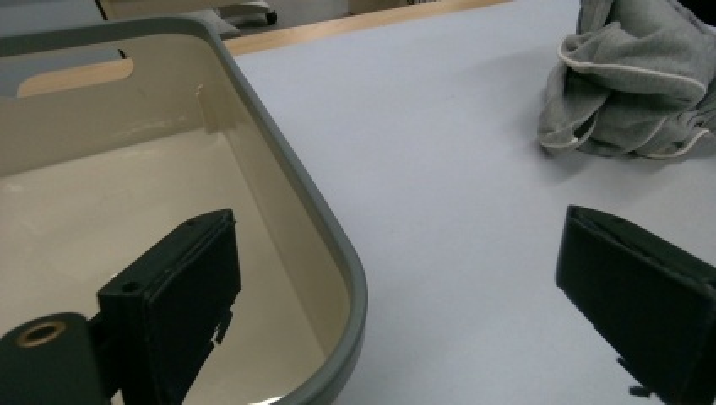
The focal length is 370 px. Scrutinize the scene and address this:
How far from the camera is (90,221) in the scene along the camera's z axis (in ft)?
0.77

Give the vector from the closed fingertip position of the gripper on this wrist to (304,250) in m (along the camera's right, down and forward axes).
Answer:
(-0.033, 0.014, 0.047)

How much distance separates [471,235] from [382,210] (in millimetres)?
60

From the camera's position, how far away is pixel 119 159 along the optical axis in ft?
0.89

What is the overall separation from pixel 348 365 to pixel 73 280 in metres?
0.19

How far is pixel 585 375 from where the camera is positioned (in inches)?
6.98

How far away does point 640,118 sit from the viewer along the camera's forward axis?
254 mm

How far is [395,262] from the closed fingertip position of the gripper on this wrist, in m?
0.11

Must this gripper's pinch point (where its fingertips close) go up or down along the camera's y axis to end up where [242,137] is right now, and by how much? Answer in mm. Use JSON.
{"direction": "up", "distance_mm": 48}

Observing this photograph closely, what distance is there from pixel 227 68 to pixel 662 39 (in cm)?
26.9

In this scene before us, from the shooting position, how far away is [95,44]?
0.23 m

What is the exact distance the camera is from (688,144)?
283mm

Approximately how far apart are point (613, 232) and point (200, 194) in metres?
0.24

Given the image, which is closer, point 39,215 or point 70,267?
point 70,267

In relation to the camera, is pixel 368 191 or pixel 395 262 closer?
pixel 395 262

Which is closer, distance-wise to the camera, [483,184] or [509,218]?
[509,218]

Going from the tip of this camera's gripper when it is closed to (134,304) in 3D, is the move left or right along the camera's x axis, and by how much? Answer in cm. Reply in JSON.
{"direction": "left", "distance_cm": 4.5}

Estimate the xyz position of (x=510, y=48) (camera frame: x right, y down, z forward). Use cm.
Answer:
(17.9, -18.2, 42.8)

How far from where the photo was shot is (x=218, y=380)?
0.17m

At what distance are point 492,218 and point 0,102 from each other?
0.33 meters

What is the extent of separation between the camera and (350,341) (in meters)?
0.10

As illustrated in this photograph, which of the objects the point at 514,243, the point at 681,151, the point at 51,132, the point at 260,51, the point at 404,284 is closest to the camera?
the point at 404,284

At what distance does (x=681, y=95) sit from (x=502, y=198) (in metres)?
0.12

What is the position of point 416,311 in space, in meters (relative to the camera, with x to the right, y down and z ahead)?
(0.031, 0.059, 0.199)

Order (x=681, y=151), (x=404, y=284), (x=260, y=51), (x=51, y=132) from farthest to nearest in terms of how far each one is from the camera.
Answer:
1. (x=260, y=51)
2. (x=681, y=151)
3. (x=51, y=132)
4. (x=404, y=284)

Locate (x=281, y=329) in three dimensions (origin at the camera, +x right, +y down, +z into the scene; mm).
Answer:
(-40, 66, 188)

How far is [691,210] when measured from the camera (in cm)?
25.5
